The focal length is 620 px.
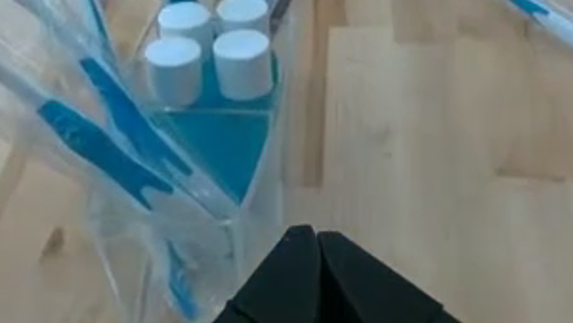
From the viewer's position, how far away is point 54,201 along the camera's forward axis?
1.040ft

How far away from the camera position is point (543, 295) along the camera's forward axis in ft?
0.893

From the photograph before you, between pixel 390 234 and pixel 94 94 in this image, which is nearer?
pixel 94 94

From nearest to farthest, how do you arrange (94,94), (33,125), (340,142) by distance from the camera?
(33,125), (94,94), (340,142)

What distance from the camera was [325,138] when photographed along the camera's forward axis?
349 mm

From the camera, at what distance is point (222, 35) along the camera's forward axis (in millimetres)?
249

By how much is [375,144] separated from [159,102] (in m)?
0.143

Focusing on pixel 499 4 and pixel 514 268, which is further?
pixel 499 4

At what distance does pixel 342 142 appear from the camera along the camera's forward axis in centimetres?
34.6

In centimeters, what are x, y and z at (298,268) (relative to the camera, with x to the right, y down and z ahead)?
(0.2, 1.5, 8.9)

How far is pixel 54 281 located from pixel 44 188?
0.207 ft

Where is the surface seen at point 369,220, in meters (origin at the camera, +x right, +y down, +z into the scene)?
(0.040, 0.029, 0.305)

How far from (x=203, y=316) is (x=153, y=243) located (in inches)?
1.65

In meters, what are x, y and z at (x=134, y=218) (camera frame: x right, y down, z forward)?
(-0.058, 0.022, 0.234)

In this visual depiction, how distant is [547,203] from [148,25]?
0.287 m

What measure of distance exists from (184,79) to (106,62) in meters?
0.033

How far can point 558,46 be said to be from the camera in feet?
1.335

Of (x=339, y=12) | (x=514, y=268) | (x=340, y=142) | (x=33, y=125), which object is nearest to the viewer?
(x=33, y=125)

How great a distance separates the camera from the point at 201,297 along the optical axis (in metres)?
0.261

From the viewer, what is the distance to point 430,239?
0.295 metres

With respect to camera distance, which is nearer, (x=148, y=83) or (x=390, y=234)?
(x=148, y=83)

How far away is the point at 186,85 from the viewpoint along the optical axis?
0.243 m

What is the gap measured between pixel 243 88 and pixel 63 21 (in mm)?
72
